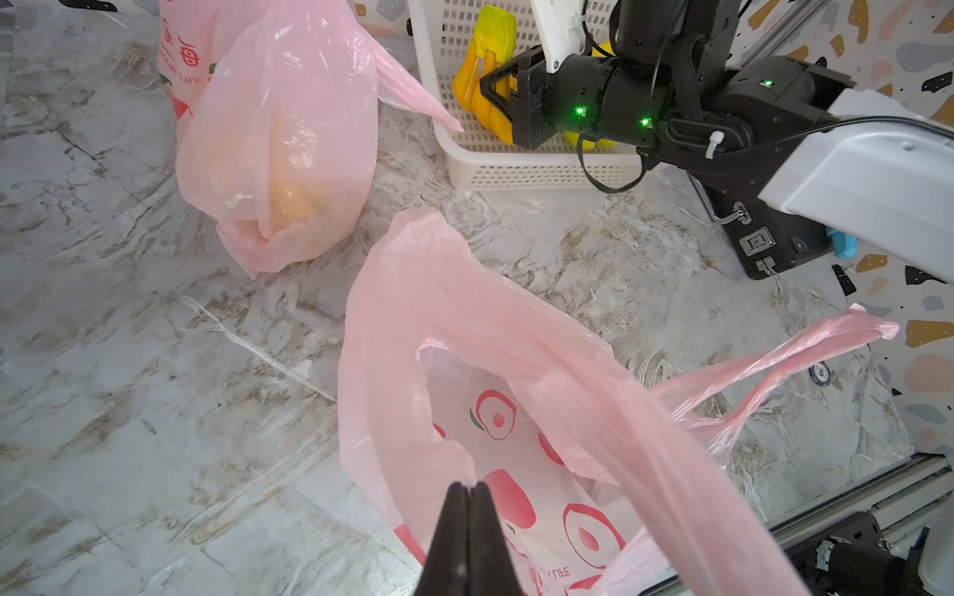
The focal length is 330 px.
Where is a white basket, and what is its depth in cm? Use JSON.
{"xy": [485, 162], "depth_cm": 33.3}
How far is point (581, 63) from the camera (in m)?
0.287
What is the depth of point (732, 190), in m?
0.240
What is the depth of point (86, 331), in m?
0.301
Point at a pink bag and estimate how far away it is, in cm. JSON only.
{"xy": [276, 73], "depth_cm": 22.3}
